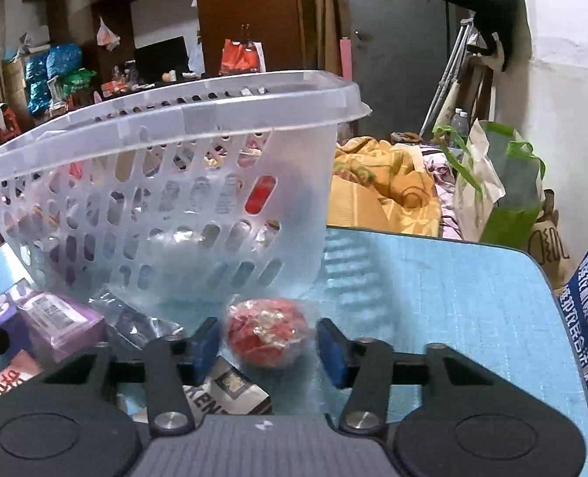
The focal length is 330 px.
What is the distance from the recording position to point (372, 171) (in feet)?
3.065

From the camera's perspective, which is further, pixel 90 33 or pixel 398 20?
pixel 90 33

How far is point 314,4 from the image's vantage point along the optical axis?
6.813 ft

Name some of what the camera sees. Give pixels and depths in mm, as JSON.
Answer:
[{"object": "red wrapped ball", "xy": [266, 338], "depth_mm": 123}, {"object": "black-and-white packet", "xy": [229, 393], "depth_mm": 136}]

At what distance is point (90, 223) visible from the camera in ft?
0.555

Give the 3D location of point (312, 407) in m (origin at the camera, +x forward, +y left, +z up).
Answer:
(0.145, -0.010, -0.083)

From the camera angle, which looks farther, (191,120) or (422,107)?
(422,107)

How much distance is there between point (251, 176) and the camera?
156 millimetres

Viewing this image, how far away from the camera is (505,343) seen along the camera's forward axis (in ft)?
0.542

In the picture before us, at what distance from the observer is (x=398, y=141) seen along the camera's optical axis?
1.501 m

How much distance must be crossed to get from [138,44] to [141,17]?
1.016 ft

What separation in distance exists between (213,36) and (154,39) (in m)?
1.029

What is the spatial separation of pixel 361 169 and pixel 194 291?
2.680ft

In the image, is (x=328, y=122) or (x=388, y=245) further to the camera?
(x=388, y=245)

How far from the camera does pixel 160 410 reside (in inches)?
2.19

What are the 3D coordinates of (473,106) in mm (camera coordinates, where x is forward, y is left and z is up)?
(1260, -840, 612)

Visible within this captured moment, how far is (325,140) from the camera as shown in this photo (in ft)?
0.503

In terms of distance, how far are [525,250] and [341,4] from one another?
2.334 meters
